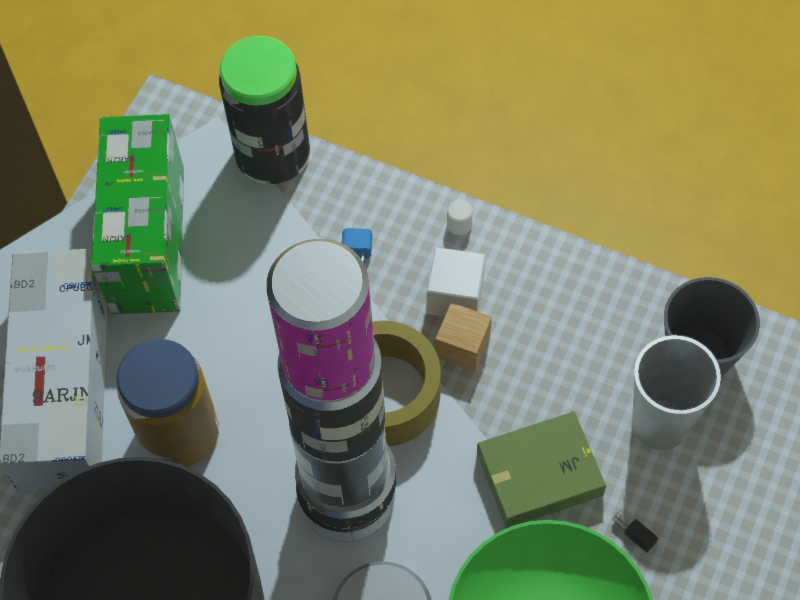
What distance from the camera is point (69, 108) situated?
236.8 cm

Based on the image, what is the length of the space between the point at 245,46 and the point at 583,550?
1.768ft

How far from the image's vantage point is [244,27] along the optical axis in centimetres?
243.2

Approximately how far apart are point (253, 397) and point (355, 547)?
0.171 meters

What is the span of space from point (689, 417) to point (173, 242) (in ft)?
1.617

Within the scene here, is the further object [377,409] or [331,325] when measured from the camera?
[377,409]

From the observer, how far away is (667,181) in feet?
7.502

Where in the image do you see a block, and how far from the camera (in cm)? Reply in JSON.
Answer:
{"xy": [455, 280], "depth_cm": 138.3}

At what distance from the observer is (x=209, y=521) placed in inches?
52.32

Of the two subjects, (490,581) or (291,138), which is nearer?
(490,581)

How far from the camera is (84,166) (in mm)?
2319

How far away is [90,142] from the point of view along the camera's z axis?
2339 millimetres

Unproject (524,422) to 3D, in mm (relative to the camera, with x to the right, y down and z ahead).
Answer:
(112, 110, 1370)

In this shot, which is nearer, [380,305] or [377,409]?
[377,409]

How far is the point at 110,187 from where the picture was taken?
137.7 cm

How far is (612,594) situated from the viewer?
1.284 metres

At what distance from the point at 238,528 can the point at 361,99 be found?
1223mm

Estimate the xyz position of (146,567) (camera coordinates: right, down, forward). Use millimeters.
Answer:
(-218, 230, 1312)

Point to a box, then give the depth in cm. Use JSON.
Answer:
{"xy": [540, 469], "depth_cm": 132.0}
